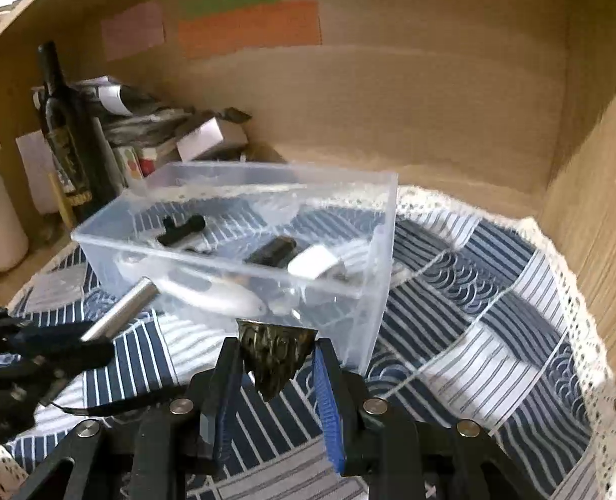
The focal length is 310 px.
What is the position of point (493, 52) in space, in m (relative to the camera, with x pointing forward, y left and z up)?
(0.263, -0.227, 0.237)

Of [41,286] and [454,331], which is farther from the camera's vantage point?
[41,286]

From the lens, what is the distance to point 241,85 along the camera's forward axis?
0.38 m

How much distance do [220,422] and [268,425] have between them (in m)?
0.11

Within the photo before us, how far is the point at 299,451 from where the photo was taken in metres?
0.15

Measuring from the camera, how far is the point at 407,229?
33.3cm

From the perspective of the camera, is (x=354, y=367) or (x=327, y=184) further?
(x=327, y=184)

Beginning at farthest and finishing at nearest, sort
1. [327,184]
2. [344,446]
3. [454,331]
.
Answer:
[327,184] > [454,331] > [344,446]

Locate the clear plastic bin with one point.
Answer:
(243, 237)

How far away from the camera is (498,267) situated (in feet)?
0.91

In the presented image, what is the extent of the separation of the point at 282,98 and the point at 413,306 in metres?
0.31

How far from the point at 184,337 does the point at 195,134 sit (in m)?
0.27

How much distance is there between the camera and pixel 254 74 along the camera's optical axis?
1.214 feet

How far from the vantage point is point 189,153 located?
380 mm

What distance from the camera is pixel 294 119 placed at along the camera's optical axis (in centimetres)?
39.6

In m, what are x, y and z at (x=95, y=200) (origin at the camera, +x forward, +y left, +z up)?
(0.348, 0.288, 0.075)

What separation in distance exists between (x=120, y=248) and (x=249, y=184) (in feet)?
0.60

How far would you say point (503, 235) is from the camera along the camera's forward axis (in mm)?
291
